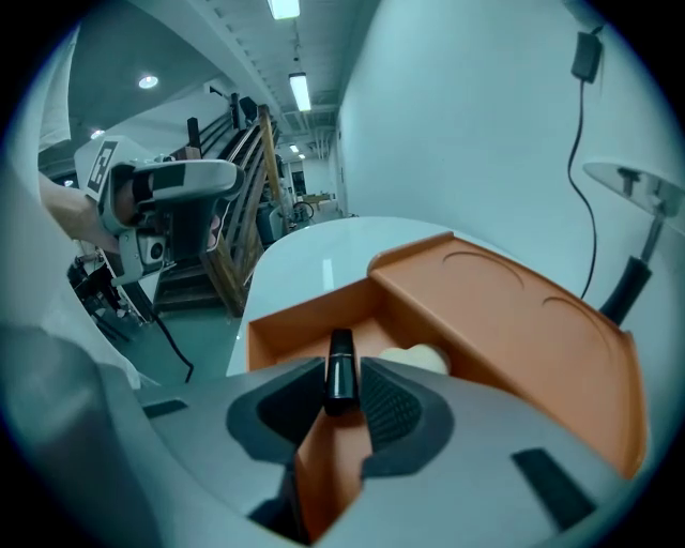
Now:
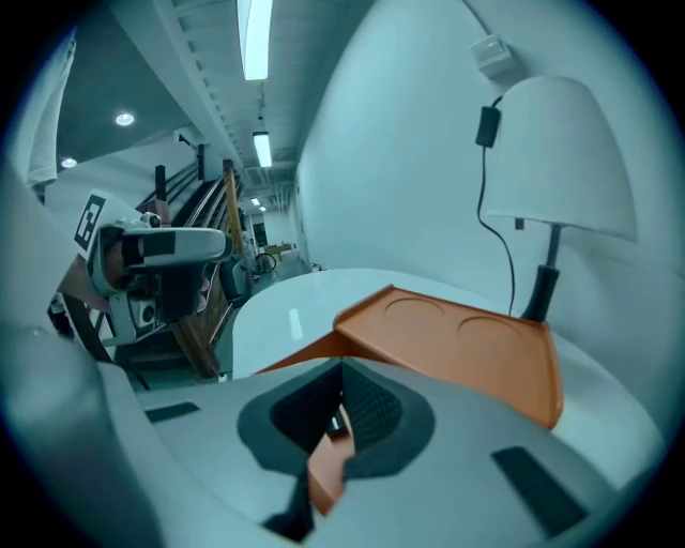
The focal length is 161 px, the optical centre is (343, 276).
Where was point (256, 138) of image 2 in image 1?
[292, 80]
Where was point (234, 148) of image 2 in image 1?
[270, 92]
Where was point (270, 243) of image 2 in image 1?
[308, 192]
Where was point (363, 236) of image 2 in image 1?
[410, 184]
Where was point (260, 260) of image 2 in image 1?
[298, 208]
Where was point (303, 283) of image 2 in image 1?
[336, 228]
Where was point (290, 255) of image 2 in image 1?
[329, 205]
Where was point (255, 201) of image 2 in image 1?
[293, 148]
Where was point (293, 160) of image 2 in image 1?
[335, 102]
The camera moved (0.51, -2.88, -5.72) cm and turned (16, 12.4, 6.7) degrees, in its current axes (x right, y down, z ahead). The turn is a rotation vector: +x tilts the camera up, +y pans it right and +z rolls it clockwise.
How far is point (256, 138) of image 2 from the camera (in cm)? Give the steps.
In image 1: (292, 80)
Lens distortion: too large to triangulate
Depth ≈ 160.8 cm
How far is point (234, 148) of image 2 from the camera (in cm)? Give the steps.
In image 1: (270, 92)
Lens distortion: too large to triangulate
Depth ≈ 202.3 cm
